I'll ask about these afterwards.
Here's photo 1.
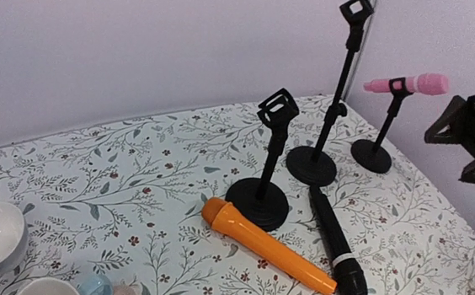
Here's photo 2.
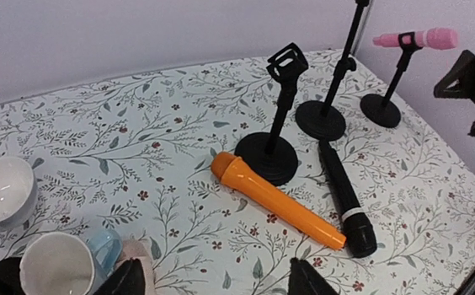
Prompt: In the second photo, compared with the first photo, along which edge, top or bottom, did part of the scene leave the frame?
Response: top

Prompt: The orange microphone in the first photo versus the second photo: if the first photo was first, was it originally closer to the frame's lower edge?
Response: yes

